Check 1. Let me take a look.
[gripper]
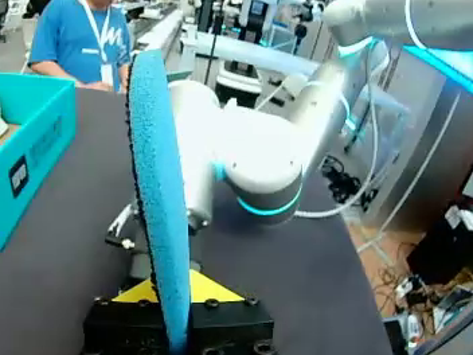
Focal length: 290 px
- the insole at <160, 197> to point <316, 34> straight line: 5.20 meters
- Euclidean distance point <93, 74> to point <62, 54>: 0.18 meters
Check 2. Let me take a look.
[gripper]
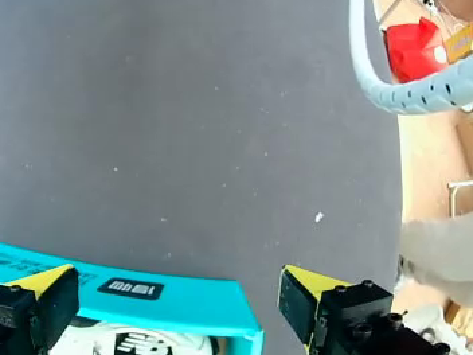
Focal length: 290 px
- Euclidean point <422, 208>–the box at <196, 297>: 1.34 meters
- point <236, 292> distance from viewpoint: 0.27 meters
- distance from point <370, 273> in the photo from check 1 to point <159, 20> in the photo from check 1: 3.75 meters
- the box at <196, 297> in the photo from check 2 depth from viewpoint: 0.24 meters
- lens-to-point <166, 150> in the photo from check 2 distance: 0.33 meters
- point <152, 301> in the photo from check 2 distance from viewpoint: 0.22 meters
